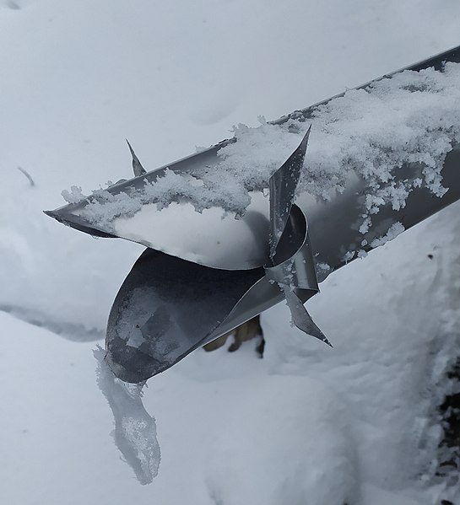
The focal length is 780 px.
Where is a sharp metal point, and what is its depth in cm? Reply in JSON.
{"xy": [136, 162], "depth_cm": 79.3}
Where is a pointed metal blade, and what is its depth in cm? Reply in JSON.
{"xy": [285, 192], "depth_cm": 67.5}
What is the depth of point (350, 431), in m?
1.010
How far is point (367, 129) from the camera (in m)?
0.775
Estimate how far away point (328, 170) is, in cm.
74.8
